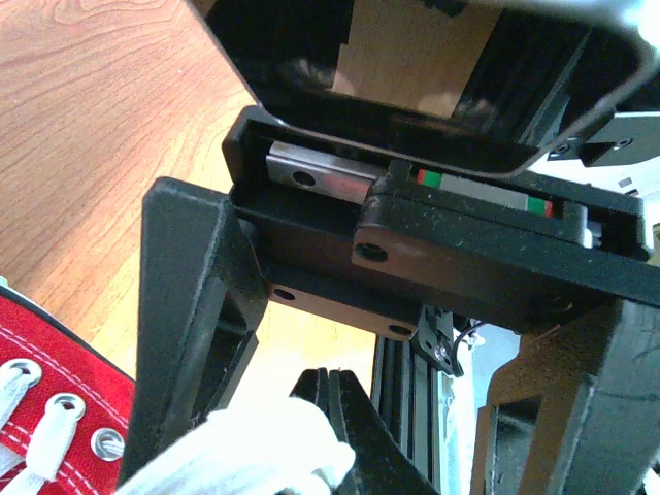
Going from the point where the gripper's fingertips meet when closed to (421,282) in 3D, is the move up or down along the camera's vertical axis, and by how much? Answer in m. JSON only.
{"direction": "up", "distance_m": 0.027}

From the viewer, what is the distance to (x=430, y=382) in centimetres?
38.9

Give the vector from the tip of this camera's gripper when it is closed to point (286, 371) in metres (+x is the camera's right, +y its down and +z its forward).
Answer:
(-0.027, 0.045, 0.166)

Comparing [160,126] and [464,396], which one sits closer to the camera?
[160,126]

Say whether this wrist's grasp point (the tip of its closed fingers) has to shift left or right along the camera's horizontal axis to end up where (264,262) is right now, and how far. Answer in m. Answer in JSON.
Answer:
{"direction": "left", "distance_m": 0.019}

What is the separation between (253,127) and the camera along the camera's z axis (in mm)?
98

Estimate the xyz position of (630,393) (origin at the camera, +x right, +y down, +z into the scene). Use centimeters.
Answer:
(5.3, 2.5, 7.0)

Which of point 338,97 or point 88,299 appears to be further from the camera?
point 88,299

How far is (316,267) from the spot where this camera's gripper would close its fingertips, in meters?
0.036

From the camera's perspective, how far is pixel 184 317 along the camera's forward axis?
7.8 cm

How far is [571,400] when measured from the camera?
0.238 feet

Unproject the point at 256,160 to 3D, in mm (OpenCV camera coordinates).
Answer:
(-18, -23, 103)

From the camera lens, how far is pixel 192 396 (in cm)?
8.4

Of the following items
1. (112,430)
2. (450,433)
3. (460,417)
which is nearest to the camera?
(112,430)

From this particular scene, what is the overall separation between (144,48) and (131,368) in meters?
0.223

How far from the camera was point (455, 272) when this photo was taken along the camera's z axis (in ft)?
0.277

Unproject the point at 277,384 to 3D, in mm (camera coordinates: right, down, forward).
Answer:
(-30, 84, 253)

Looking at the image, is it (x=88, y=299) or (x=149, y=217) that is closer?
(x=149, y=217)

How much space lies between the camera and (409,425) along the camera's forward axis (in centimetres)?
33.6

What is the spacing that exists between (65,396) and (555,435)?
0.133 meters

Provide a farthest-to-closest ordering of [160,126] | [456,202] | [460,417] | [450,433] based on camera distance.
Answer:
[460,417] > [450,433] > [160,126] > [456,202]

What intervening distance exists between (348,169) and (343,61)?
1.56 inches

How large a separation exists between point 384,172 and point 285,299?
5.7 centimetres

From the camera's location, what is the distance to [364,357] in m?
0.329

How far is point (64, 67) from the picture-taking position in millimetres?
229

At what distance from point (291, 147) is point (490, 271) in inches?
2.09
